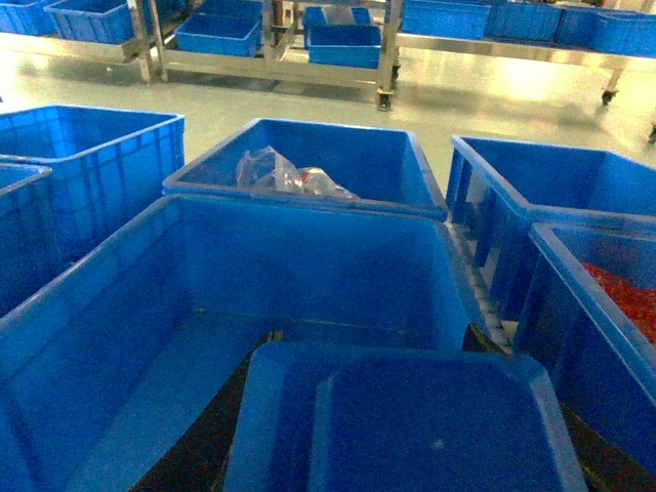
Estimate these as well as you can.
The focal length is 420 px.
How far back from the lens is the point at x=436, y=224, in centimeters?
The point at x=436, y=224 sits about 45.4cm away.
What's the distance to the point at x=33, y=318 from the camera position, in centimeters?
27.4cm.
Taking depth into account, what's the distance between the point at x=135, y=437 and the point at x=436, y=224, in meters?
About 0.361m apart.
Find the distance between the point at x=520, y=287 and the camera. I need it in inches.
The point at x=520, y=287 sits about 20.8in away.
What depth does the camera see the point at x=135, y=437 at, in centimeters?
About 37.3cm from the camera.
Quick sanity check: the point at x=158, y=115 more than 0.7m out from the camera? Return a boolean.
True
